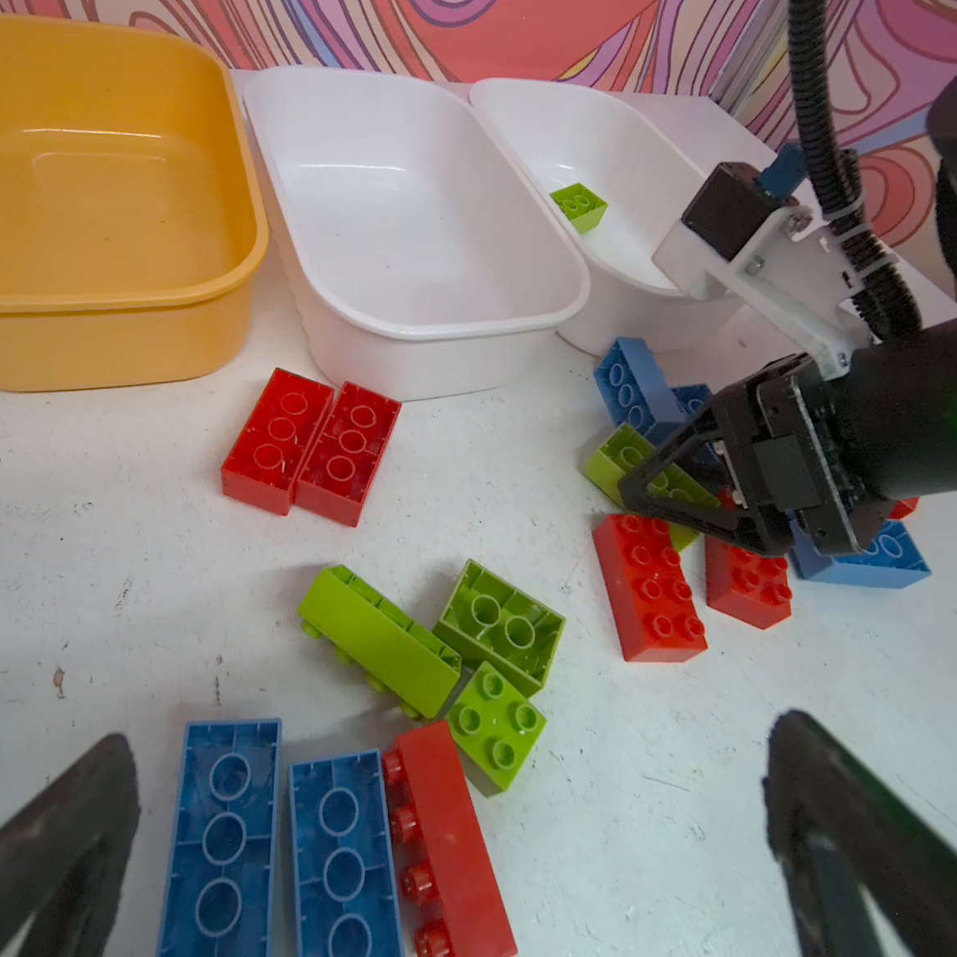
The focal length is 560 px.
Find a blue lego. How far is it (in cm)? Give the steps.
Position in the image: (227, 821)
Edge pixels: (174, 834), (276, 842)
Apparent size = sqrt((276 - 174)^2 + (842 - 834)^2) = 102 px
Physical size ≈ 3.3 cm
Depth = focal length * physical size / apparent size = 560 * 3.3 / 102 = 18.1 cm
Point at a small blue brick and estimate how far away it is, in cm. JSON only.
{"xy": [888, 566], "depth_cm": 30.0}
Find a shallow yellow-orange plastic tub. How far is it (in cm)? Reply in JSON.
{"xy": [56, 208], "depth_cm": 34.3}
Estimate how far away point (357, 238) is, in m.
0.390
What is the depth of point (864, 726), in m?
0.267
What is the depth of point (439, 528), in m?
0.278
